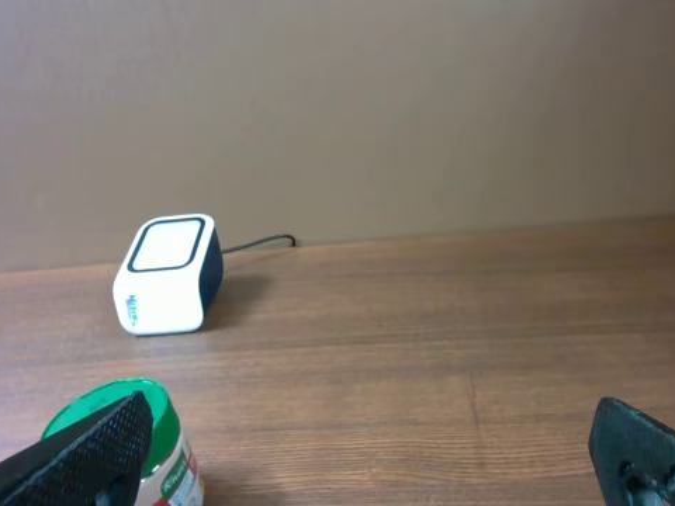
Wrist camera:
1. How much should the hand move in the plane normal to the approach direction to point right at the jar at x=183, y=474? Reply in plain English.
I'd say 0.108 m to the left and 0.152 m down.
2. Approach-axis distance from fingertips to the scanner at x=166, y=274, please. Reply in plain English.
The scanner at x=166, y=274 is 0.333 m ahead.
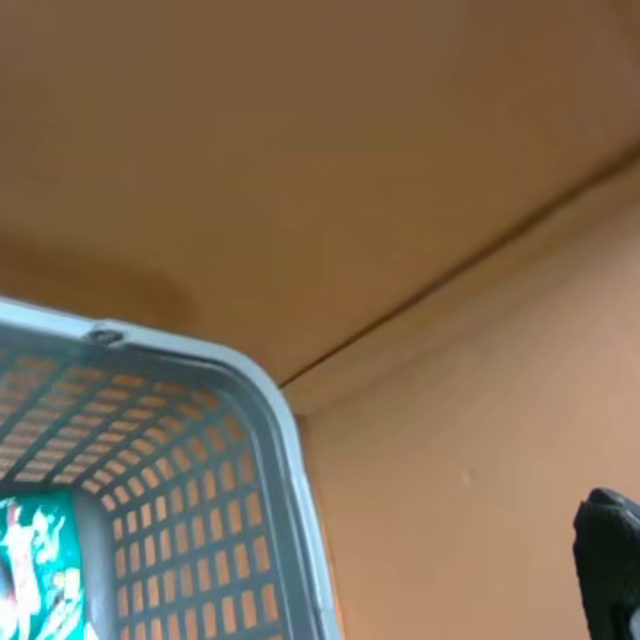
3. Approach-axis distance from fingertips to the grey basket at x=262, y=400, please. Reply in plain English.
The grey basket at x=262, y=400 is 0.334 m ahead.
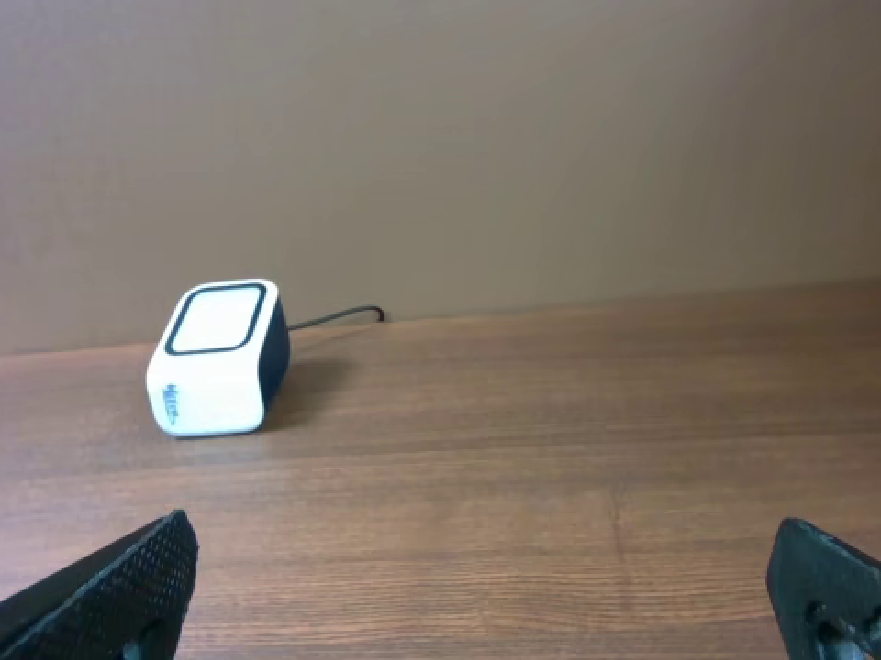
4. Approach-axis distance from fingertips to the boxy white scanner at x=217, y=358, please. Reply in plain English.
The boxy white scanner at x=217, y=358 is 0.334 m ahead.
